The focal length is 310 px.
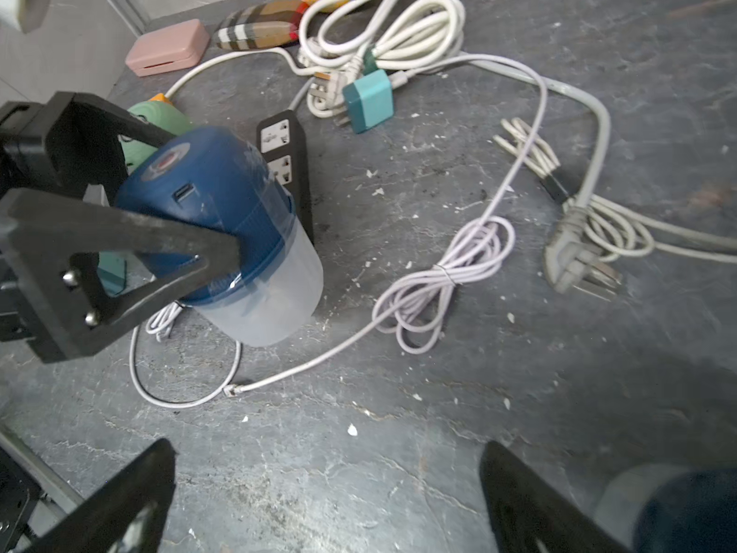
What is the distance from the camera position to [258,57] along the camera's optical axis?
1.447 feet

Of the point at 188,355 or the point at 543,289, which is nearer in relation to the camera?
the point at 543,289

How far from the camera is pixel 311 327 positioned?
278 mm

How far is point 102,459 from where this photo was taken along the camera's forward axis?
0.915 feet

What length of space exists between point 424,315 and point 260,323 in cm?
13.8

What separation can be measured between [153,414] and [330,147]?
1.047 ft

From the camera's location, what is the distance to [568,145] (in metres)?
0.281

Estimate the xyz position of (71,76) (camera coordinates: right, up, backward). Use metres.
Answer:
(-0.581, 0.365, -0.538)

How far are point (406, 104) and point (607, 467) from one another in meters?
0.325

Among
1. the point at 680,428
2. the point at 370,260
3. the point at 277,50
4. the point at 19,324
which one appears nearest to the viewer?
the point at 19,324

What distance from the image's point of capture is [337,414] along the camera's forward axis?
0.247 m

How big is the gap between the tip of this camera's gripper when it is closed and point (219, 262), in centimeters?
8.7

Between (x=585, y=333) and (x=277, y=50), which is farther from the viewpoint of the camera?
(x=277, y=50)

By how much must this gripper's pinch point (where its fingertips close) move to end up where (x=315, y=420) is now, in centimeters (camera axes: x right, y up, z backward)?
(-3.4, -5.9, -15.5)

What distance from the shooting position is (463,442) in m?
0.224

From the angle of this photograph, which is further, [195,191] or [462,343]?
[462,343]

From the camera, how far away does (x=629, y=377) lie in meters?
0.218

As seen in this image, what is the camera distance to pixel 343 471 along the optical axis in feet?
0.762

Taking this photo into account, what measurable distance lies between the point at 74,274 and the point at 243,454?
0.210 meters

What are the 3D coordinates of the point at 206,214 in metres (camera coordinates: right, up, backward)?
(-0.072, 0.026, -0.129)

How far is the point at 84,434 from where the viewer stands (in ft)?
0.963

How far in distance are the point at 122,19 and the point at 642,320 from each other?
0.964 metres

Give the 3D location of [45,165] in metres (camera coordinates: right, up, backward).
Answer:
(-0.140, 0.045, -0.118)

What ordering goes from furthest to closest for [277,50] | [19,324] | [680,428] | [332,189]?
[277,50]
[332,189]
[680,428]
[19,324]

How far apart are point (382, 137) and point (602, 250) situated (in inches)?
8.40

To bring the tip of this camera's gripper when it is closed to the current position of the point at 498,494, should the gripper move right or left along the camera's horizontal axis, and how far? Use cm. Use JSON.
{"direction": "right", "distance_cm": 4.6}

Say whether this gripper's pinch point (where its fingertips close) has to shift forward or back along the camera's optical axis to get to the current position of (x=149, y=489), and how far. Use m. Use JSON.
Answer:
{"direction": "back", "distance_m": 0.020}
